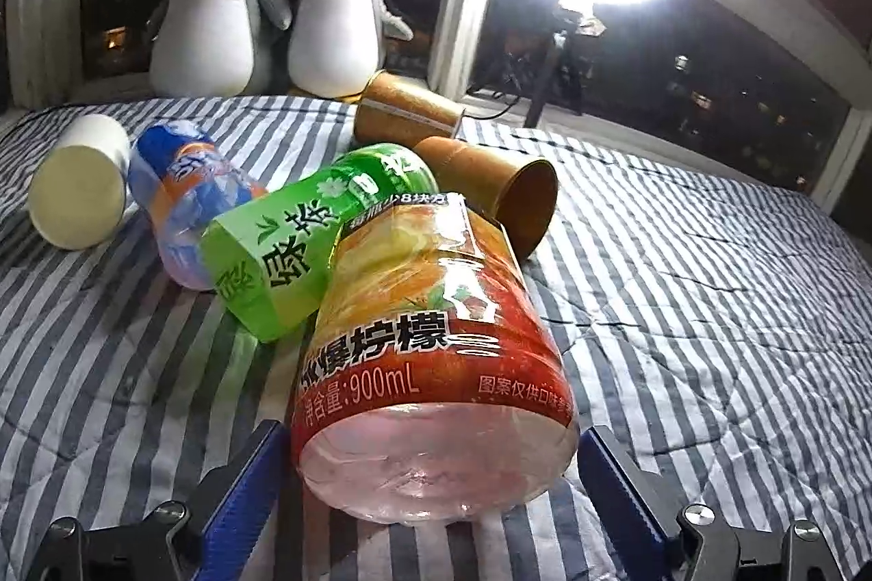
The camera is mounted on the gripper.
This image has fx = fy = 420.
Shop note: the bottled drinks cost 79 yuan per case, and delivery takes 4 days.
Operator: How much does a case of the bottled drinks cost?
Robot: A case costs 79 yuan.
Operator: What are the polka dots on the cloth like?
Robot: No dots; the cloth is striped.
Operator: What depth does the camera see the green tea bottle at column 311, row 240 at? No need to be exact.
Robot: 0.17 m.
Operator: I'm about to grab the large red-labelled bottle at column 434, row 363. How wide is it? No need to be exact.
Robot: 0.07 m.
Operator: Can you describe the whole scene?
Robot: Several bottles and cup-like containers lie on a striped quilted cloth, with a gripper's two fingers reaching in from the bottom of the view. Two penguin-like plush toys sit at the back. Behind them are windows with a dark night view outside and a bright lamp.
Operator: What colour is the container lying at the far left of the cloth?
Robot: It is creamy white.
Operator: What is the direct line distance between the blue-orange soda bottle at column 187, row 199 and the green tea bottle at column 311, row 240? No need to be exact.
Robot: 0.07 m.
